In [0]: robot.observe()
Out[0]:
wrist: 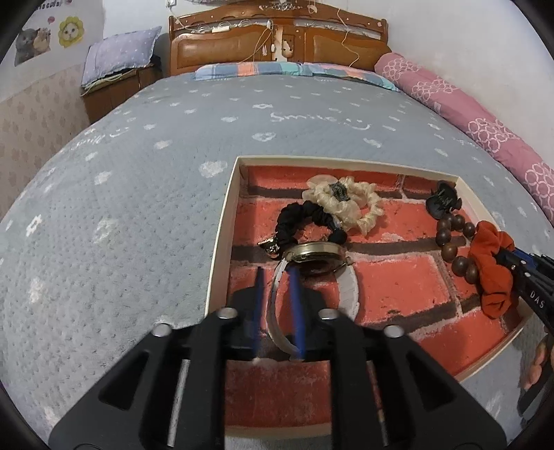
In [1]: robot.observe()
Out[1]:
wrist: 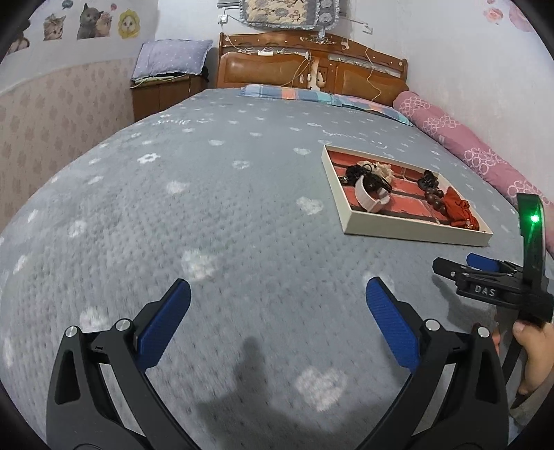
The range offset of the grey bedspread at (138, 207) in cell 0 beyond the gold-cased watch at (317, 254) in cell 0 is 8.3 cm.
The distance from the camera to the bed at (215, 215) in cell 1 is 26.1 cm.
